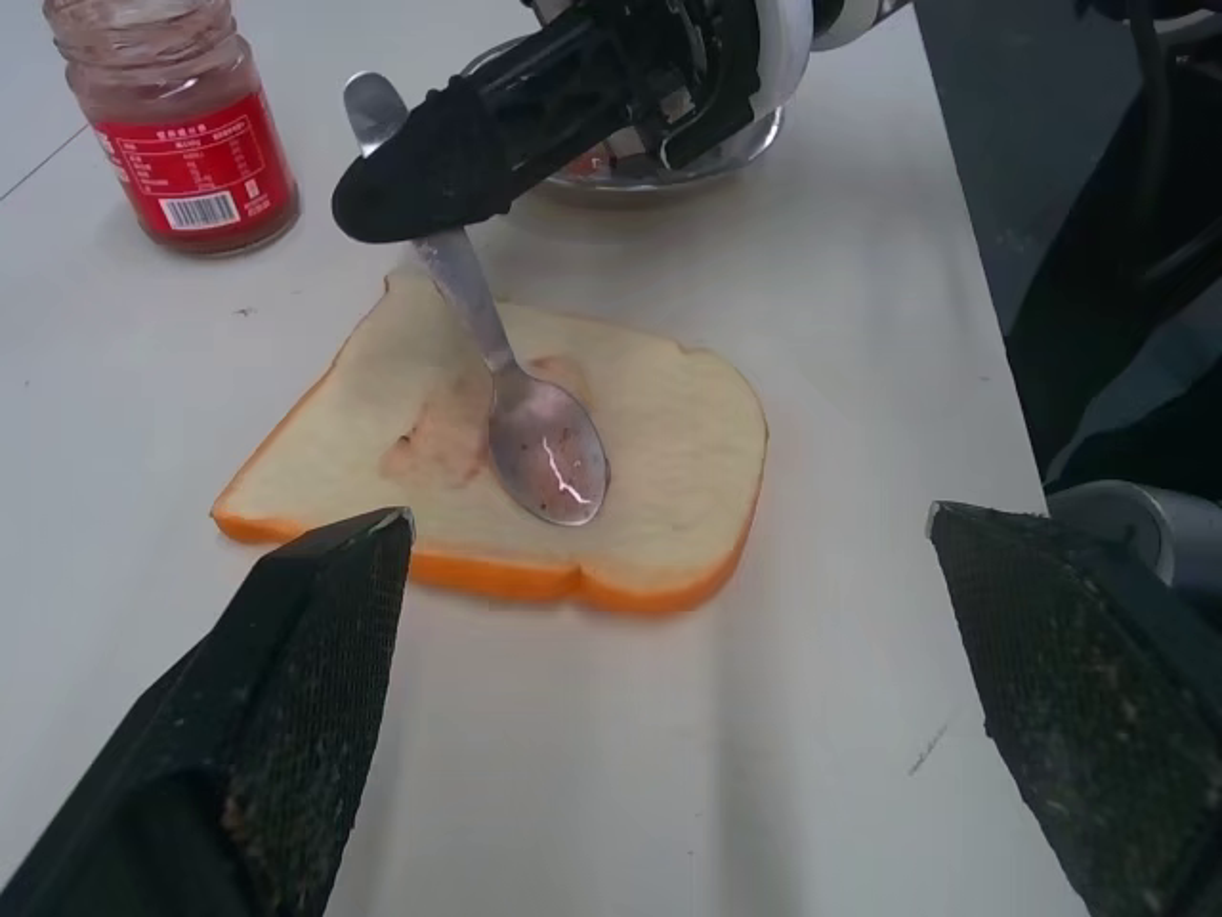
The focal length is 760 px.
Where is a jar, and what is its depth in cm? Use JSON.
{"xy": [163, 77], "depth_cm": 22.8}
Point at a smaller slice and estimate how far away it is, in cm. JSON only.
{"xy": [388, 430], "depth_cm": 21.4}
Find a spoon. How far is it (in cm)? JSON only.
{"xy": [545, 447], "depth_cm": 20.6}
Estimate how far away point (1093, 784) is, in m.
0.070
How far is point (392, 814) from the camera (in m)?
0.156
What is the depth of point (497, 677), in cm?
17.6
